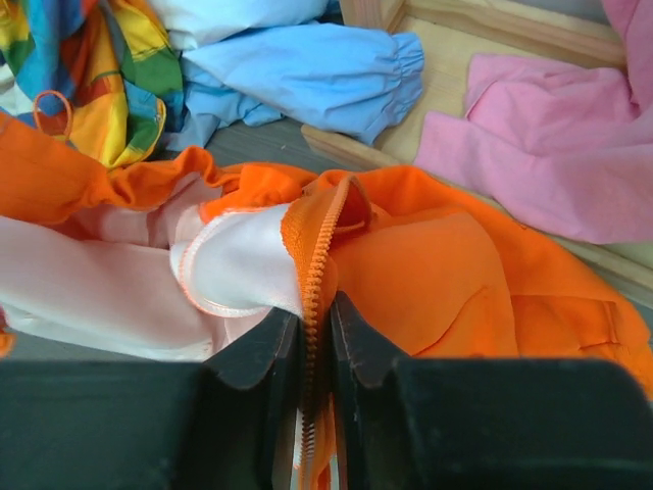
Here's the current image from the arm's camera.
The z-distance from the camera to the point at [591, 334] is 34.9 centimeters.
The actual distance between the point at [310, 76] and the point at [294, 110] is close to 4.0 centimeters.
The point at [310, 76] has a depth from the camera of 42.5 centimeters.
The camera's distance to the point at [378, 188] comes out to 41.0 centimeters.
The camera sees the point at [344, 149] at a depth of 44.3 centimeters.
